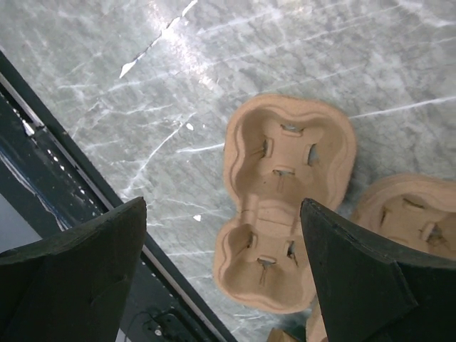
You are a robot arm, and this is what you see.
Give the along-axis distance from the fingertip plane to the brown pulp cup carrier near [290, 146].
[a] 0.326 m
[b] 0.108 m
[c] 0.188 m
b
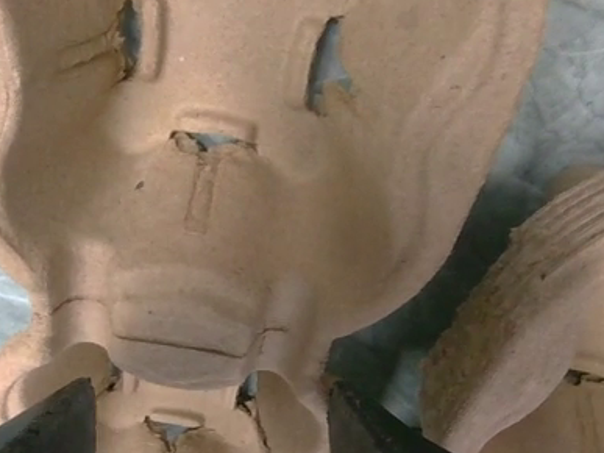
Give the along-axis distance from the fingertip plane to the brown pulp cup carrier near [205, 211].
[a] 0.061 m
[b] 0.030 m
b
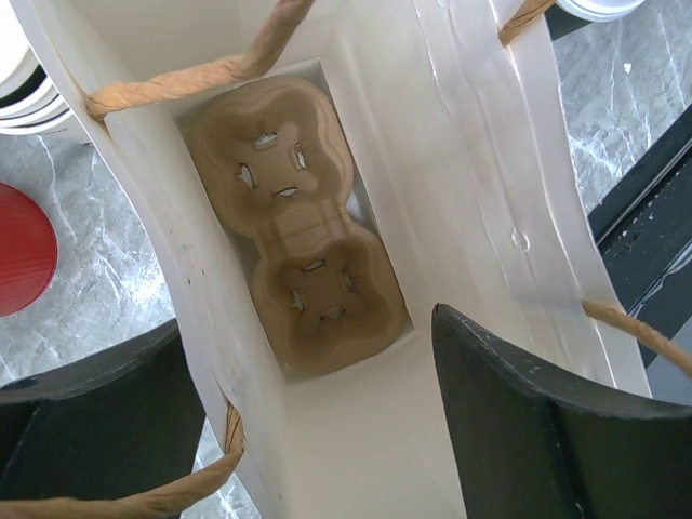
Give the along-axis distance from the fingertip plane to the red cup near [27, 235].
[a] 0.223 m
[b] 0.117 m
b
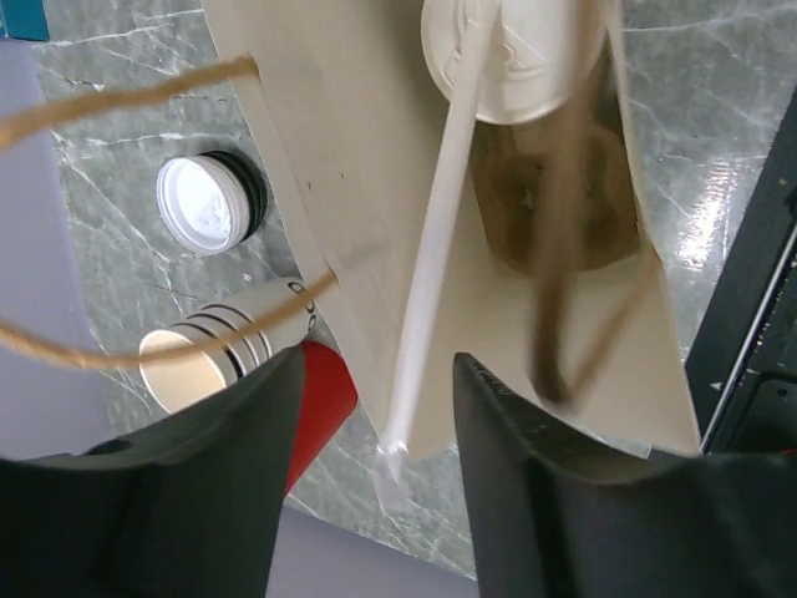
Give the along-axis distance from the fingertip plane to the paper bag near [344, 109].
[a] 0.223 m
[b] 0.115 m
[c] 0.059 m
b
